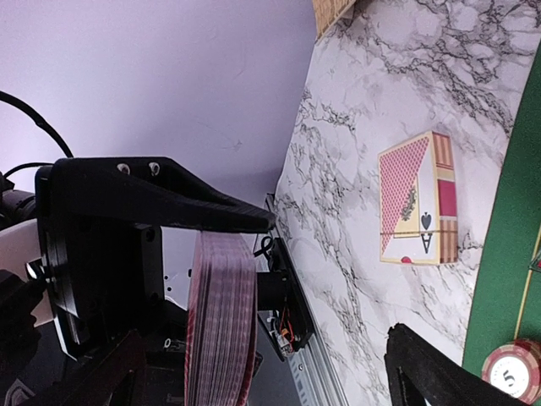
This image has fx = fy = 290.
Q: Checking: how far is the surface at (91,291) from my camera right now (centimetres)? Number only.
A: 11.2
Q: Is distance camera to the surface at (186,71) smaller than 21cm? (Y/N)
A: N
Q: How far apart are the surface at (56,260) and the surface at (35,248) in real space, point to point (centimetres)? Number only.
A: 1.7
